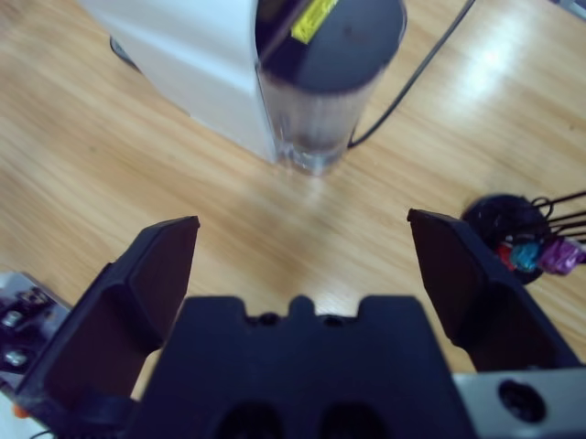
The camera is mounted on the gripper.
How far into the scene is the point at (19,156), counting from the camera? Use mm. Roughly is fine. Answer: 339
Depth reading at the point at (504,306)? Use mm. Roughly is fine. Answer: 74
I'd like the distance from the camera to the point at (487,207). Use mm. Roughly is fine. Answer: 319
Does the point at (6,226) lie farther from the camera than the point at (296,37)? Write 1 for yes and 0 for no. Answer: 1
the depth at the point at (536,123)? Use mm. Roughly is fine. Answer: 342
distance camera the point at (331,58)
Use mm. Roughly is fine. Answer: 171
